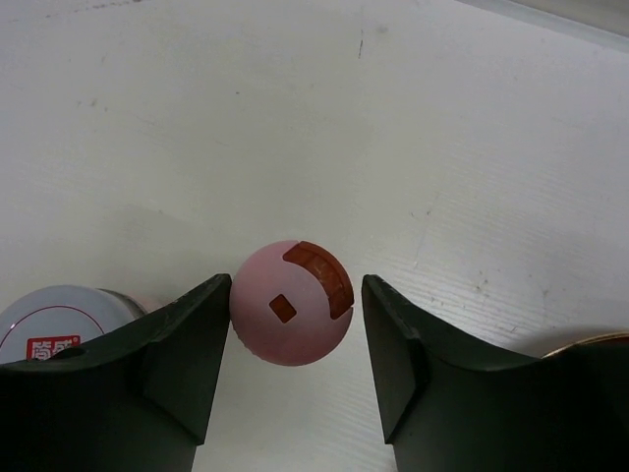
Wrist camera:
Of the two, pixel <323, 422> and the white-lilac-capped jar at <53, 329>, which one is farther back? Pixel <323, 422>.
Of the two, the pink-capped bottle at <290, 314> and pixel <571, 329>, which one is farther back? Pixel <571, 329>.
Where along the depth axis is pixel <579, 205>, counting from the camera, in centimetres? 26.3 cm.
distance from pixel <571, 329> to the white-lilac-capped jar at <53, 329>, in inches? 11.4 in.
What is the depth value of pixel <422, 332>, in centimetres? 8.7 cm.
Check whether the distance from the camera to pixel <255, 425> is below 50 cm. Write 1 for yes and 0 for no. 1
